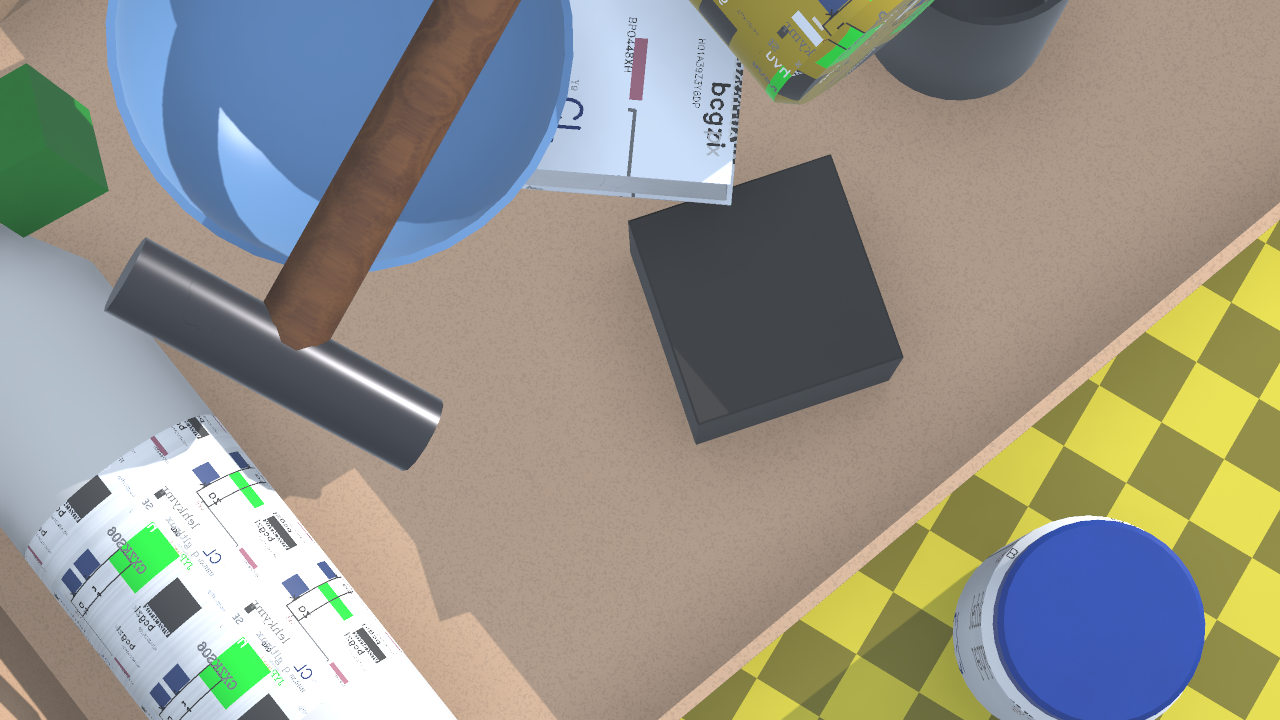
- What's the depth to the cube at (44, 152)?
- 82.7 cm.
- What's the depth to the box at (764, 300)?
- 85.8 cm.
- What's the depth to the hammer at (330, 259)?
- 73.1 cm.
- What's the depth to the jar at (1080, 624)?
- 79.3 cm.
- What's the depth to pixel (1011, 57)?
- 88.1 cm.
